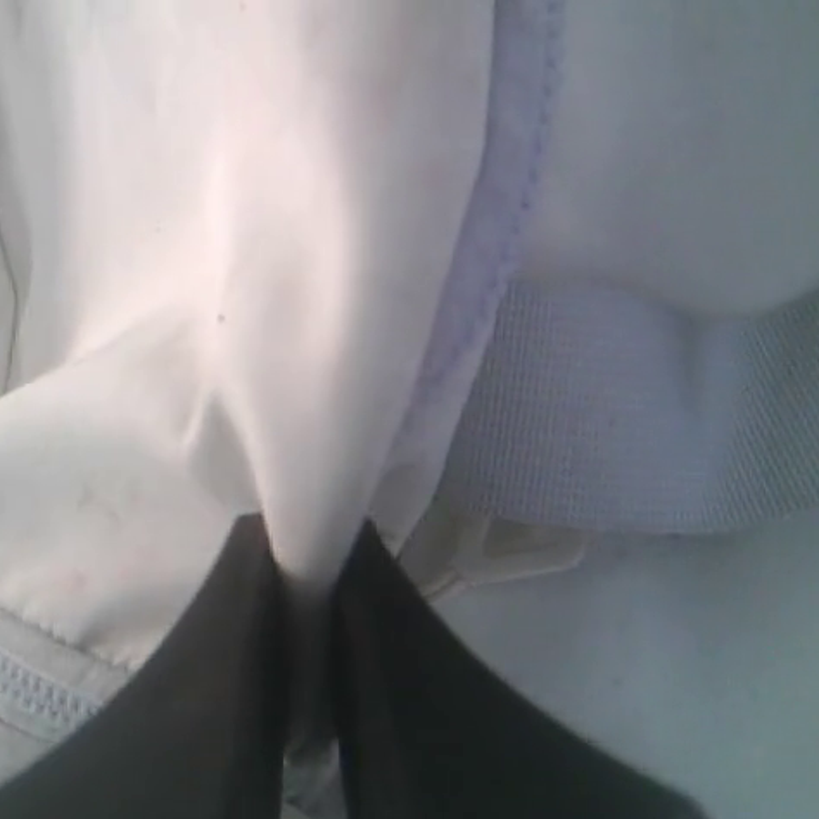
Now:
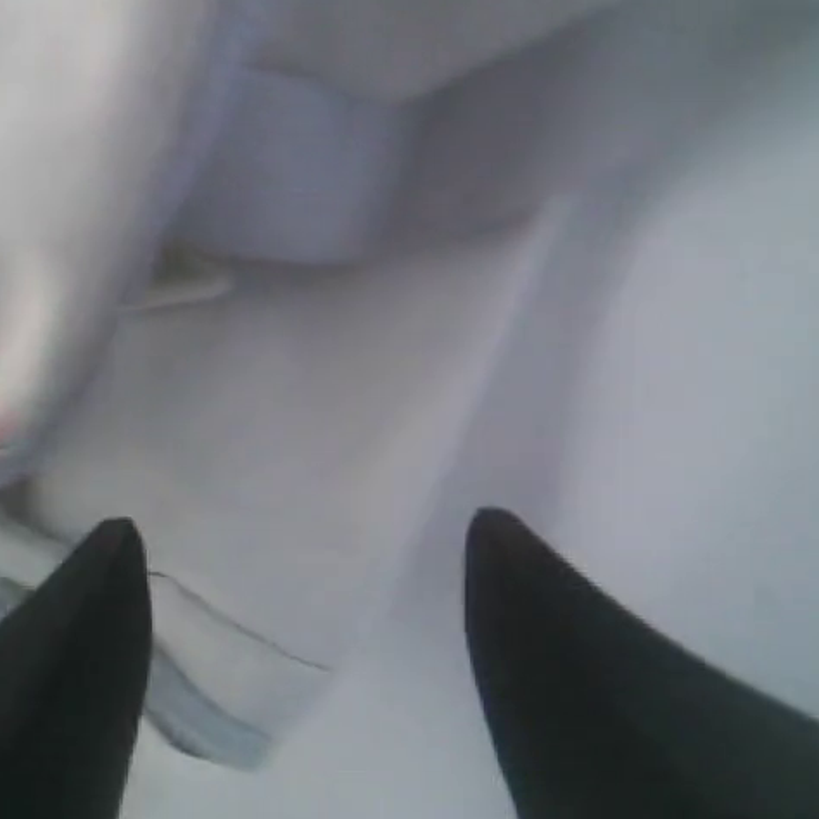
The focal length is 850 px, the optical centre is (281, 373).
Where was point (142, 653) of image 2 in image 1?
on the gripper
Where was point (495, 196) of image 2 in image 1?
out of view
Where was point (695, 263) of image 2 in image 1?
out of view
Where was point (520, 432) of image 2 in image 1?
out of view
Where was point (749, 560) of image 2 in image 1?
out of view
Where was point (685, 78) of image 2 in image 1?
out of view
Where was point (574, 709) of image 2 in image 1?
on the gripper
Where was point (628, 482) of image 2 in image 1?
out of view
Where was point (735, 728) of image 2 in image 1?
on the gripper
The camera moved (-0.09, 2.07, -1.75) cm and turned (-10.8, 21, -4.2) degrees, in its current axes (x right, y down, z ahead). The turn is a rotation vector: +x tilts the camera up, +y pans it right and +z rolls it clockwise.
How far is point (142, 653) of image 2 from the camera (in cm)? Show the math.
In image 1: it moves with the camera, so can't triangulate
Estimated depth ≈ 11.6 cm
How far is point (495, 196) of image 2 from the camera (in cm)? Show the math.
In image 1: out of view, so can't triangulate
Estimated depth ≈ 21.4 cm
